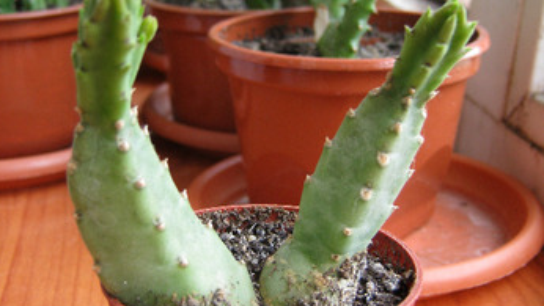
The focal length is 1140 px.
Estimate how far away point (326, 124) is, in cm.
33.7
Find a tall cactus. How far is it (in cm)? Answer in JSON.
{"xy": [131, 163], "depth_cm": 21.5}
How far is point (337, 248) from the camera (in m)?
0.235
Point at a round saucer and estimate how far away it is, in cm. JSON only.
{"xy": [184, 131], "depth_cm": 45.0}
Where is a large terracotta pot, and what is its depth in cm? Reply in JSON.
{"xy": [319, 109], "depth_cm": 33.5}
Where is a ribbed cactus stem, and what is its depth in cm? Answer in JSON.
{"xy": [140, 185], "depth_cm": 21.5}
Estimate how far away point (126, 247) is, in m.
0.222
